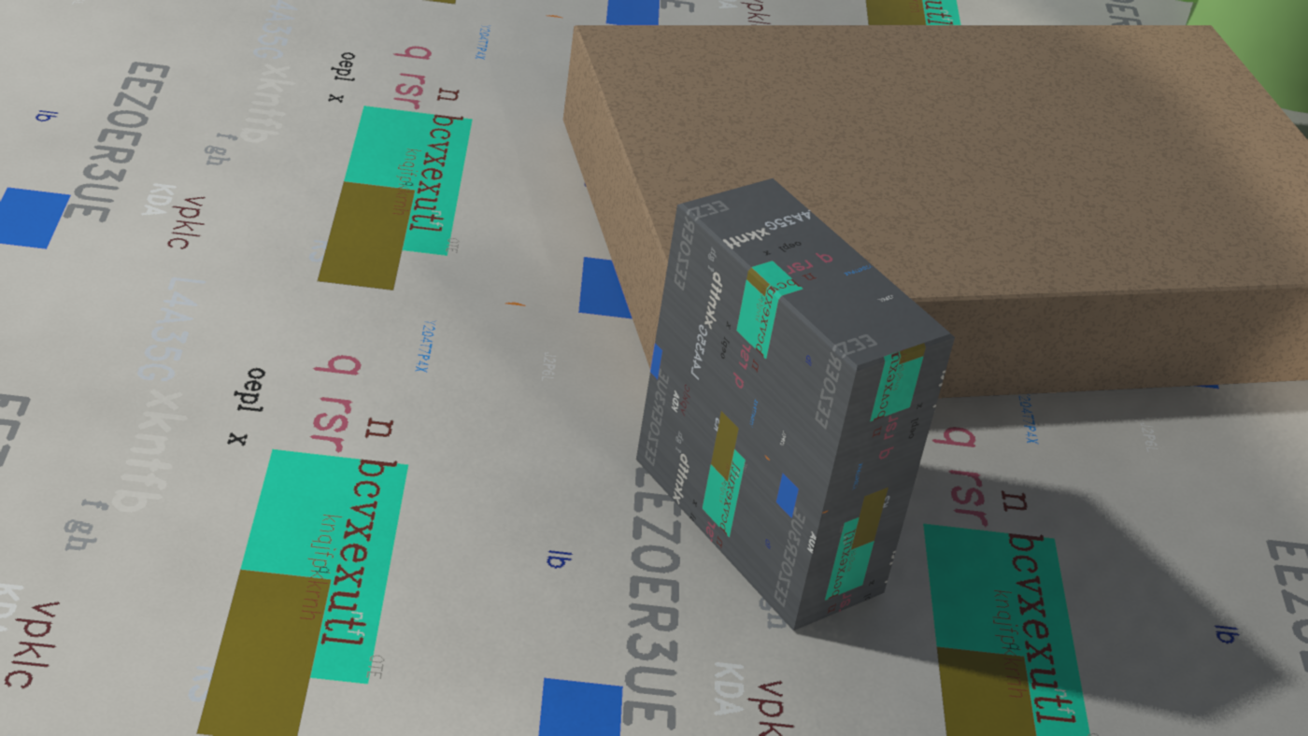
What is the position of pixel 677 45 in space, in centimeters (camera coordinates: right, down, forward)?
(0.7, -10.0, 63.8)

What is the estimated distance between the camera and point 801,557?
1.585 feet

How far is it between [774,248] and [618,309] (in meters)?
0.118

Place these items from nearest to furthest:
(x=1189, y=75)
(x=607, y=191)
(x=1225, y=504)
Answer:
(x=1225, y=504) → (x=607, y=191) → (x=1189, y=75)

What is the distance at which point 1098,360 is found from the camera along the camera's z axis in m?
0.578

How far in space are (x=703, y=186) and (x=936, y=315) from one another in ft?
0.250

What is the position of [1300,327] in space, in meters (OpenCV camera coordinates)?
(0.184, -0.012, 0.587)

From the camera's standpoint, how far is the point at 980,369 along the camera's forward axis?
0.570 meters

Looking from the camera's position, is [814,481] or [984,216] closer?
[814,481]

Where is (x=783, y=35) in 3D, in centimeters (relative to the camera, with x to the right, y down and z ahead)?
(4.1, -10.5, 65.1)

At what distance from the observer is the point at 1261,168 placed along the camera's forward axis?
625 mm

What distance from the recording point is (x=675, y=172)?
1.907 ft

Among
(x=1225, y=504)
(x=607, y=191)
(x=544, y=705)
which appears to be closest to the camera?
(x=544, y=705)

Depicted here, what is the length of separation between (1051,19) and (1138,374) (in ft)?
0.720

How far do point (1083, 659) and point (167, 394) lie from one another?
241 mm

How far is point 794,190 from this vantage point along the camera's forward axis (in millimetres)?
582

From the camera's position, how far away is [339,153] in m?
0.631

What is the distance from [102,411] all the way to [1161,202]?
1.001 feet

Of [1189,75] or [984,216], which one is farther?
[1189,75]

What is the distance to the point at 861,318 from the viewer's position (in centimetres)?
45.9

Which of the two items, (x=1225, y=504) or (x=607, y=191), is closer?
(x=1225, y=504)

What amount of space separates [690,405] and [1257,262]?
183 mm

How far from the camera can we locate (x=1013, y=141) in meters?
0.618
